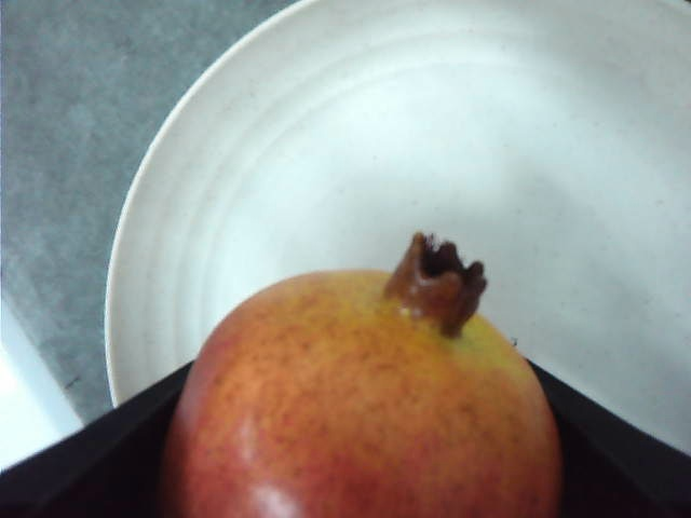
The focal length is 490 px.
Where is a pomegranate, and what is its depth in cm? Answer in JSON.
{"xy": [362, 400], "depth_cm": 6.8}
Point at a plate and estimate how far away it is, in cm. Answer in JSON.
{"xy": [271, 162], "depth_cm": 15.5}
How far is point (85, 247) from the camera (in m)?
0.190
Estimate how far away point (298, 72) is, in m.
0.142
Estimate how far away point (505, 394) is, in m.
0.076
